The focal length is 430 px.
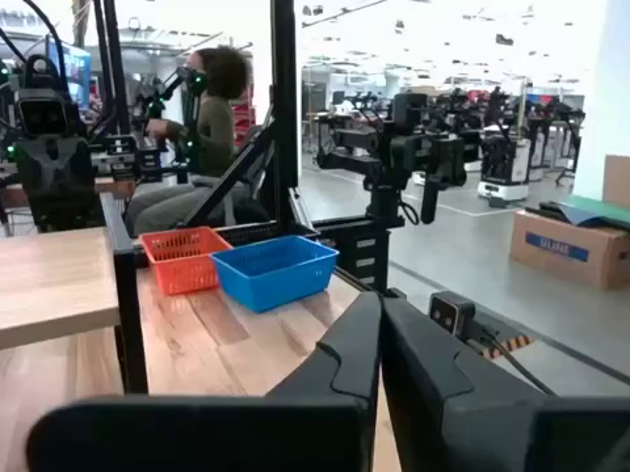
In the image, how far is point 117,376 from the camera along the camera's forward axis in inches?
17.45

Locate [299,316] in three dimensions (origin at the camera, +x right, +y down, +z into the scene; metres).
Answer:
(-0.018, 0.105, 0.553)

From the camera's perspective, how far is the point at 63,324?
26.2 centimetres

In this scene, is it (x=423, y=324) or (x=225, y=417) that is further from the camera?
(x=423, y=324)

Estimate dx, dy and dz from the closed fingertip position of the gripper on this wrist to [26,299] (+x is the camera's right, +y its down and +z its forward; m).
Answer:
(-0.201, 0.020, 0.173)

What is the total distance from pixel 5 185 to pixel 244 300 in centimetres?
134.6

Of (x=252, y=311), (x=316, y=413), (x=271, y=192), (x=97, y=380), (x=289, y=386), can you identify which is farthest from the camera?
(x=271, y=192)

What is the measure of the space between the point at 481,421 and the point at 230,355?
451 mm

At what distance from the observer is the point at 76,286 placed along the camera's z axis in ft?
0.98

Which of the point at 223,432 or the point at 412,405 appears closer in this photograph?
the point at 223,432

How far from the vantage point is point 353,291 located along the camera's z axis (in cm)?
62.7

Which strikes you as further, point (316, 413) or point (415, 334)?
point (415, 334)

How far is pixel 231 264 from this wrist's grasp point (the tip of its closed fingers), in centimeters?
53.3

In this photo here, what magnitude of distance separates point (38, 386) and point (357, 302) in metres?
0.45

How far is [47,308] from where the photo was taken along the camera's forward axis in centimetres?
27.0

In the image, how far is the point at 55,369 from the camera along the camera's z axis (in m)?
0.46

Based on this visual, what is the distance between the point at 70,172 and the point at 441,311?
544mm

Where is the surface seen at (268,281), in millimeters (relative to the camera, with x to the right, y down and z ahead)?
(-58, 58, 552)

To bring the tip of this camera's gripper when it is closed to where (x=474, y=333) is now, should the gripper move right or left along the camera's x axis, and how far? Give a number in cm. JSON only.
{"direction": "right", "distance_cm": 16.6}

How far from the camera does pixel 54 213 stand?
670 millimetres

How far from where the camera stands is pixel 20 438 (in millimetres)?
365

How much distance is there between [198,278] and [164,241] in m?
0.14

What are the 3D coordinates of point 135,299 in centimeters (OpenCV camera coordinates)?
(-10.9, 3.9, 26.9)

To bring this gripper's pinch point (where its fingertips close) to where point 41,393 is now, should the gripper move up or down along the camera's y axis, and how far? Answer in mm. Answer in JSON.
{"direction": "down", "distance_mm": 130}

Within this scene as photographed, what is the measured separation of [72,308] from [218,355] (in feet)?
0.73

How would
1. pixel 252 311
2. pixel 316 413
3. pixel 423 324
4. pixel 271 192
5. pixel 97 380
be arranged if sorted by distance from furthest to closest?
1. pixel 271 192
2. pixel 252 311
3. pixel 97 380
4. pixel 423 324
5. pixel 316 413

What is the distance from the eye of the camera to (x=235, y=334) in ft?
1.69
